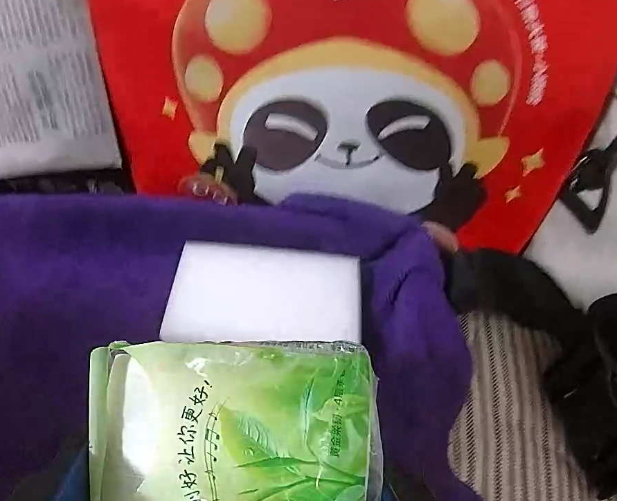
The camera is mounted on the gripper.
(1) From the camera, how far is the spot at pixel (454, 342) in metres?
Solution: 0.172
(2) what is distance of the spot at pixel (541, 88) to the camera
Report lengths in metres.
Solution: 0.154
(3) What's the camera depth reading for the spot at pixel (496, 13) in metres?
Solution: 0.137
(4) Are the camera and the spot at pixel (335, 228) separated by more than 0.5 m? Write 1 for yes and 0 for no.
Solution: 0
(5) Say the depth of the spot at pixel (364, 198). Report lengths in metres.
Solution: 0.206
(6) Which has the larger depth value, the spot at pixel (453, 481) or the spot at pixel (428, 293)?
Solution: spot at pixel (428, 293)
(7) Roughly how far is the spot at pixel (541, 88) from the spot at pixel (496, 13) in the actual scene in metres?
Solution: 0.038
